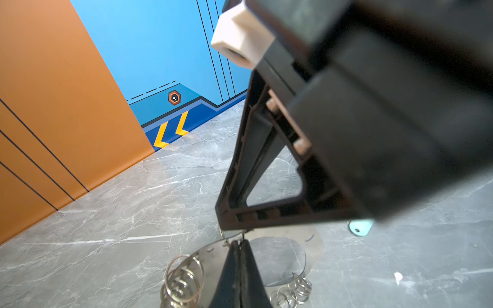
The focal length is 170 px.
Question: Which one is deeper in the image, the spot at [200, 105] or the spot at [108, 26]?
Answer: The spot at [200, 105].

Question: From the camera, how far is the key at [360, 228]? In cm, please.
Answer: 24.9 centimeters.

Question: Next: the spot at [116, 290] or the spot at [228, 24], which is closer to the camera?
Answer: The spot at [228, 24].

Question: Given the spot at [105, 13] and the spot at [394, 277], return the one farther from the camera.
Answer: The spot at [105, 13].

